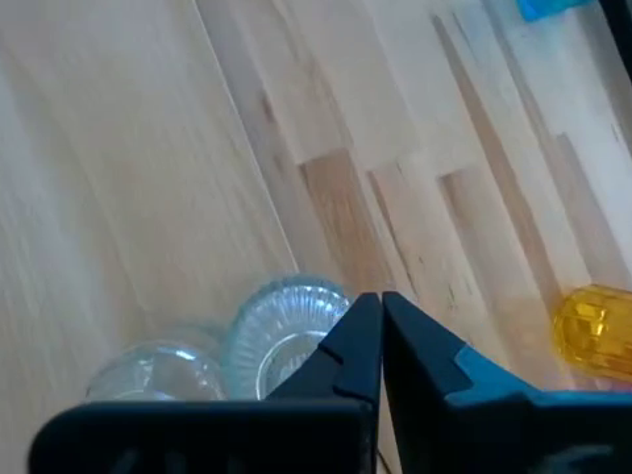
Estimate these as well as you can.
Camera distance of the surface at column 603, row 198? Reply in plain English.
The surface at column 603, row 198 appears at a camera distance of 0.322 metres.
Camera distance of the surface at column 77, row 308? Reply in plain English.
The surface at column 77, row 308 appears at a camera distance of 0.237 metres.
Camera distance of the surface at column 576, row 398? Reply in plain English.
The surface at column 576, row 398 appears at a camera distance of 0.035 metres.
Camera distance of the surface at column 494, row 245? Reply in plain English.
The surface at column 494, row 245 appears at a camera distance of 0.311 metres.
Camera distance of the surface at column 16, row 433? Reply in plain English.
The surface at column 16, row 433 appears at a camera distance of 0.231 metres.
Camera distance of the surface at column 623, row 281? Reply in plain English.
The surface at column 623, row 281 appears at a camera distance of 0.320 metres.
